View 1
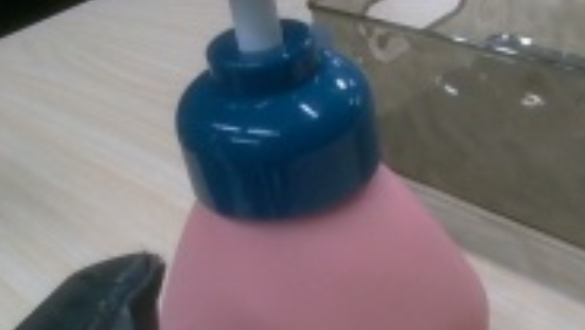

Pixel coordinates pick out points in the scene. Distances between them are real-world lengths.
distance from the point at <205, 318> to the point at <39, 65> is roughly 42 cm
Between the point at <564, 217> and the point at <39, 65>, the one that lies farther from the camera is the point at <39, 65>.
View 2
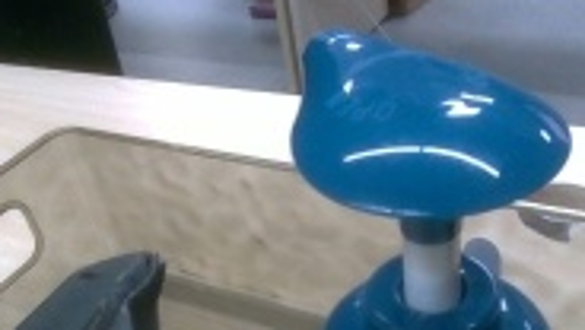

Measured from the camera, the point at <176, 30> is 249 cm away.
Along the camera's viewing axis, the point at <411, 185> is 8 cm out.
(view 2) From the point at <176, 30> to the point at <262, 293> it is 228 cm.
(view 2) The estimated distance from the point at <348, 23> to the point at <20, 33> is 85 cm.
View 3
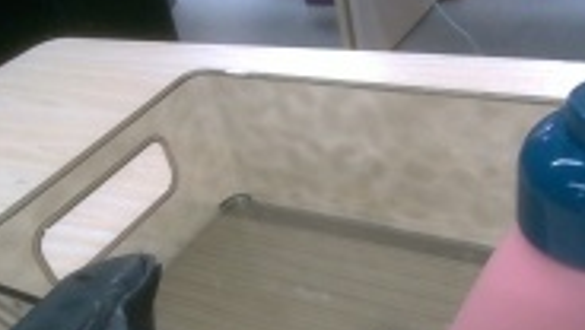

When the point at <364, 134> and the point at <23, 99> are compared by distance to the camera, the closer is the point at <364, 134>.
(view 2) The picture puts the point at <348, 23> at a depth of 194 cm.
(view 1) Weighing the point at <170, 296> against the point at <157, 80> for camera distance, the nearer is the point at <170, 296>.
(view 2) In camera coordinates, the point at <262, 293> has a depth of 31 cm.
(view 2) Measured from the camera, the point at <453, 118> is 8 cm away.
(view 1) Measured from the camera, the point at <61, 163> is 39 cm away.
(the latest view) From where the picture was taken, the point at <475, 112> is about 28 cm away.
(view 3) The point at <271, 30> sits 238 cm from the camera.
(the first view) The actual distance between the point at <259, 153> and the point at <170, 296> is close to 5 cm.
